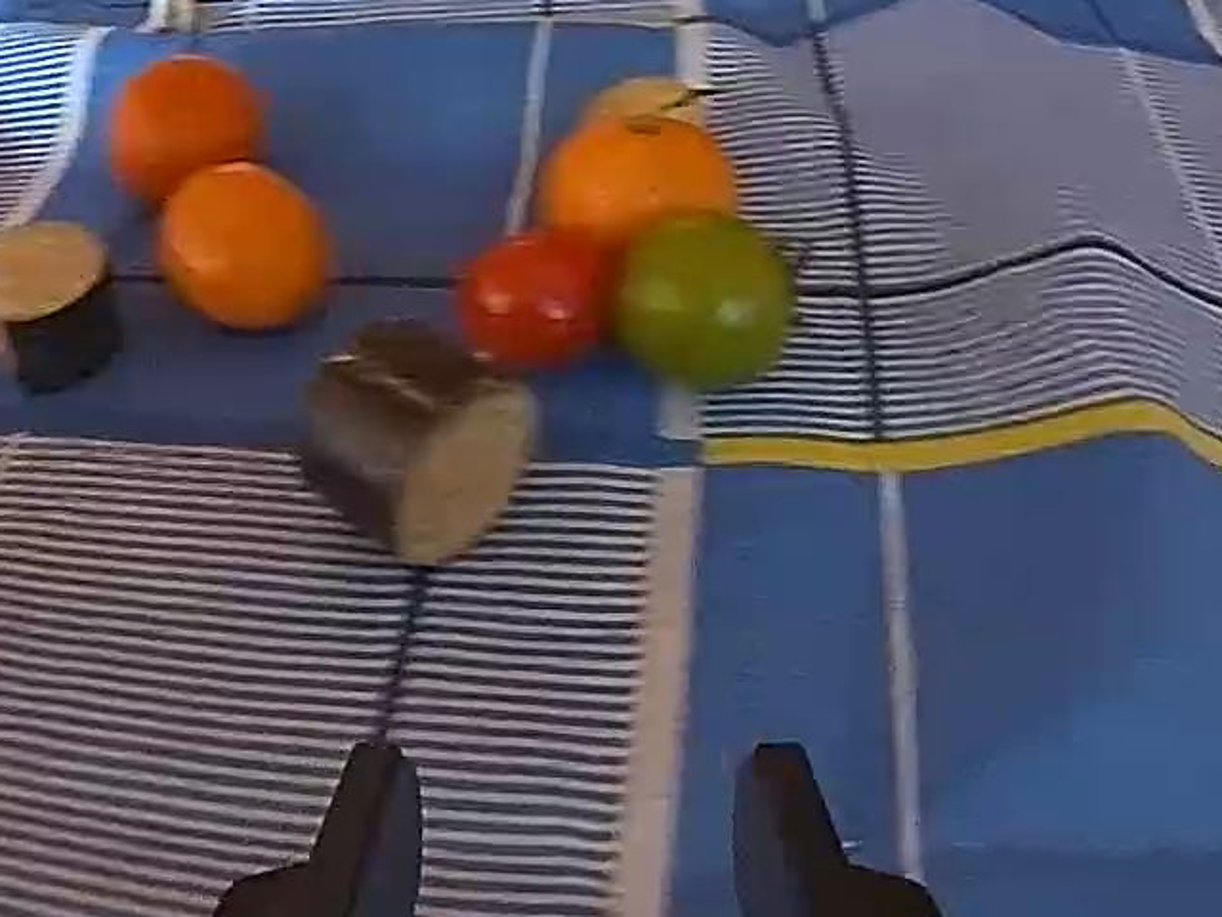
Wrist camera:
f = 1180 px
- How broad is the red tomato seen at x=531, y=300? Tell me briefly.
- Maybe 30 millimetres.
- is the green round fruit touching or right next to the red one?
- Yes, the green fruit is right up against the red one.
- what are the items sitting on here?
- They're on a cloth with blue, grey and striped patches and a yellow stripe.
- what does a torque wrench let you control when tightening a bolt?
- The tightening torque
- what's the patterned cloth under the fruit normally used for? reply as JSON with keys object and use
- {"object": "patterned cloth", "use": "covering a surface such as a table"}
